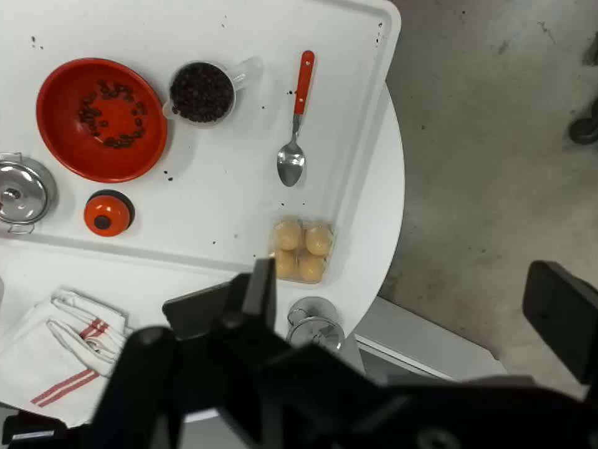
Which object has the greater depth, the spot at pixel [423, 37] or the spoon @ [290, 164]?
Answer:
The spot at pixel [423, 37]
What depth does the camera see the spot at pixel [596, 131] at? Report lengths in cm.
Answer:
138.5 cm
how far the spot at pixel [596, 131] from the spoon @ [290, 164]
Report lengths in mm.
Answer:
1182 mm
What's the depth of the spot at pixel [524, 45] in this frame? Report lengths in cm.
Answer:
133.1 cm
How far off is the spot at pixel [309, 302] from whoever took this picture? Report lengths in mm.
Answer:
788 mm
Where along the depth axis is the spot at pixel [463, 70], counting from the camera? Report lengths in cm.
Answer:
135.7 cm
